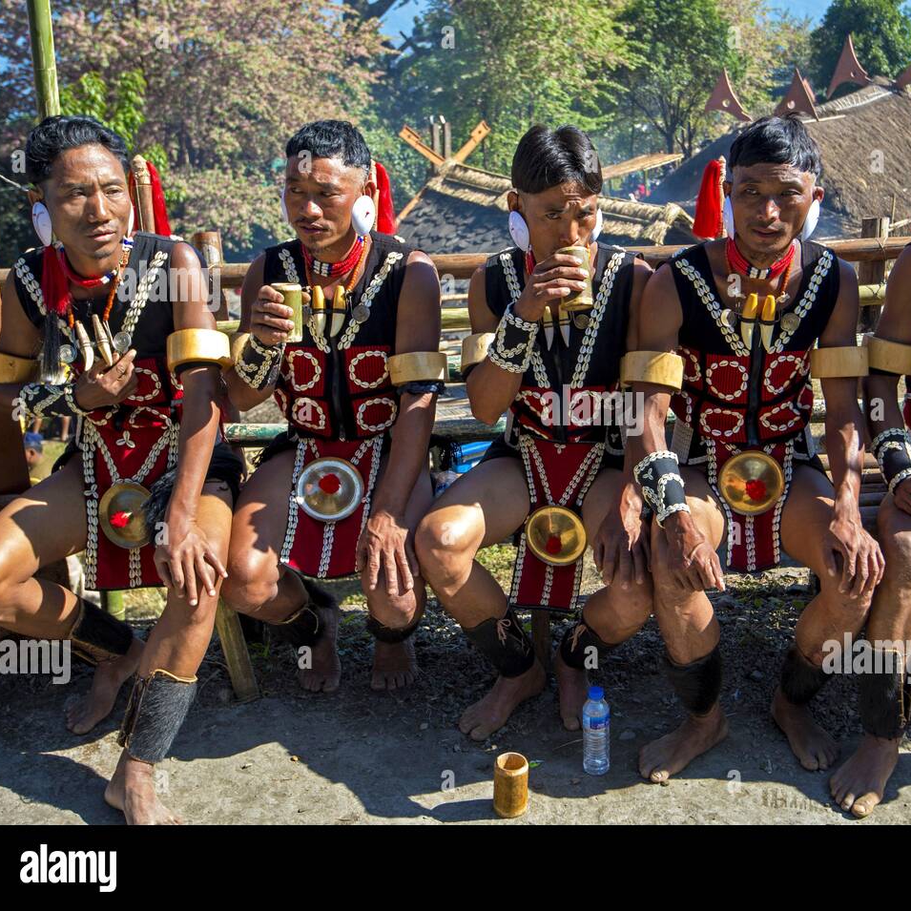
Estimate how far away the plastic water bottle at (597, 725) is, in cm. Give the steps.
Opposite edges: (596, 685), (596, 776)
Real size ≈ 30.0 cm
Size in pixels = 776 - 685 = 91 px
Focal length ≈ 1020 px
Distance = focal length × real size / size in pixels = 1020 × 30.0 / 91 = 336.3 cm
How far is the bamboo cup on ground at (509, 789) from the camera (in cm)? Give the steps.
Opposite edges: (511, 751), (510, 818)
Real size ≈ 20.8 cm
Size in pixels = √((511 - 510)² + (818 - 751)²) = 67 px
Distance = focal length × real size / size in pixels = 1020 × 20.8 / 67 = 316.7 cm
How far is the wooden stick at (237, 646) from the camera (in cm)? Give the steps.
Opposite edges: (221, 602), (249, 701)
Real size ≈ 38.3 cm
Size in pixels = √((249 - 221)² + (701 - 602)²) = 103 px
Distance = focal length × real size / size in pixels = 1020 × 38.3 / 103 = 379.3 cm
